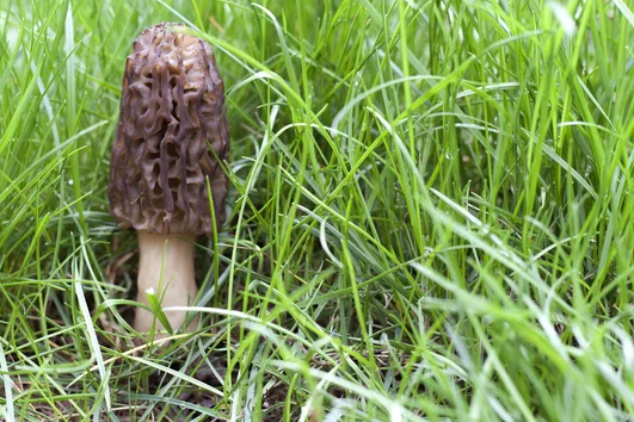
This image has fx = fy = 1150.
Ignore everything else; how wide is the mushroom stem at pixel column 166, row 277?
0.7 inches
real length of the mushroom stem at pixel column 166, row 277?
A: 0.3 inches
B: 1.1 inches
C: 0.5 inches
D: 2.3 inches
B
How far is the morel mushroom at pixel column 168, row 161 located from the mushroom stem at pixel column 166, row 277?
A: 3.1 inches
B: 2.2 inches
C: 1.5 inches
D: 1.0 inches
C
